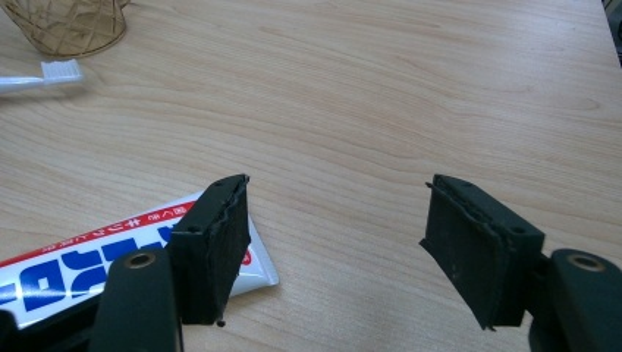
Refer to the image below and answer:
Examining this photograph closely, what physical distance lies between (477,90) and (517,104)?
0.027m

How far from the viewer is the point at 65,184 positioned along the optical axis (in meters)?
0.177

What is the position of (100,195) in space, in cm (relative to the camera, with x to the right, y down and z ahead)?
(-11.4, 1.1, 17.2)

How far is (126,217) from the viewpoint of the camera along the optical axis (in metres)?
0.165

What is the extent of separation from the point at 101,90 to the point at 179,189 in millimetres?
113

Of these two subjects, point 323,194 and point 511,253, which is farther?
point 323,194

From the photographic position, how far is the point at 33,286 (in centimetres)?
11.4

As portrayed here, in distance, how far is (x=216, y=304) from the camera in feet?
0.238

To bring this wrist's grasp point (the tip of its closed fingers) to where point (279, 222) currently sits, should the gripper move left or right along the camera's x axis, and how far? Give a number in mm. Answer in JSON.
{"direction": "left", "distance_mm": 25}

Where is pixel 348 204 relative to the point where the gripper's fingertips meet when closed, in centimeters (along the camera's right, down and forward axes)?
(1.1, 0.9, 5.8)

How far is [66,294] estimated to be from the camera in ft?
0.373

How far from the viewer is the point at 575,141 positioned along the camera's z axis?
19.6 centimetres

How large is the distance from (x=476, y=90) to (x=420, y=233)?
0.127 metres

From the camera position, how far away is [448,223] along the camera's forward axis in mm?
87

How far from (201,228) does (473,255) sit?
0.064m

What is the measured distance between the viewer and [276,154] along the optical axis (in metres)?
0.190

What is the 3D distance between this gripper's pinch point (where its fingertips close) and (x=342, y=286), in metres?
0.055

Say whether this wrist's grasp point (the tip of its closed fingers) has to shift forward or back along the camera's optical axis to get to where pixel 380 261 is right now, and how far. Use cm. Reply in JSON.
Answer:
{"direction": "forward", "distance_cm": 4.0}

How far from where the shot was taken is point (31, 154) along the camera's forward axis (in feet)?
0.619

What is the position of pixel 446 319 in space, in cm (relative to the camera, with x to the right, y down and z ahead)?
(5.9, 6.2, 13.7)

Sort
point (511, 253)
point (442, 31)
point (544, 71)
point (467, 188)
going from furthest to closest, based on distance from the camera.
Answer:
point (442, 31), point (544, 71), point (467, 188), point (511, 253)

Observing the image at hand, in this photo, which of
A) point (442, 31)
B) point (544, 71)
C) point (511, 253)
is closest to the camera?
point (511, 253)

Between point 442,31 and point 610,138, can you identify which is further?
point 442,31

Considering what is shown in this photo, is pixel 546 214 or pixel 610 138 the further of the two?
pixel 610 138

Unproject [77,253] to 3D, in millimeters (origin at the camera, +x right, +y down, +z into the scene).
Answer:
(-91, 30, 123)

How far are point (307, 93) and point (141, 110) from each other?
112mm

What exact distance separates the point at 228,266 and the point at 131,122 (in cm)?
16.5
